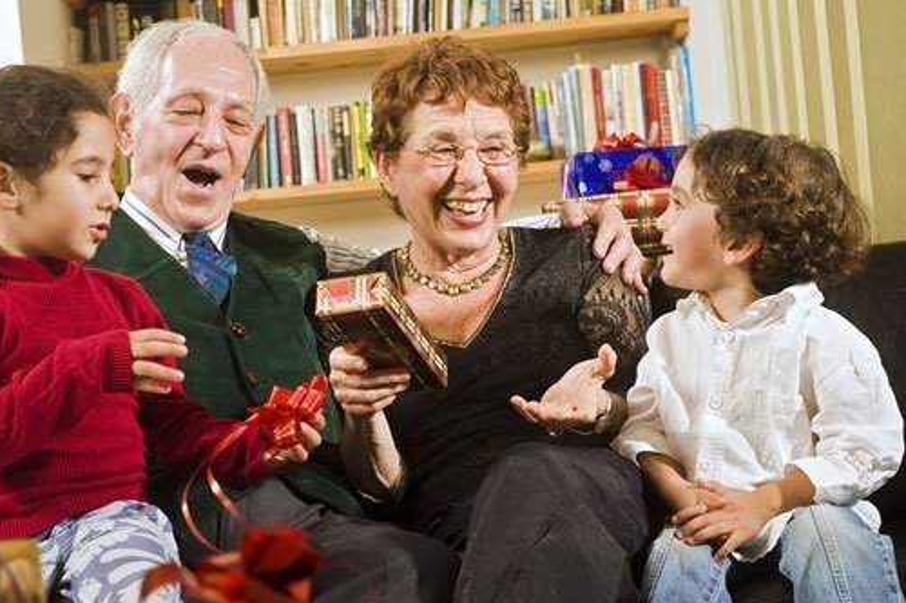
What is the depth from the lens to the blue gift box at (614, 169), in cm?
262.5
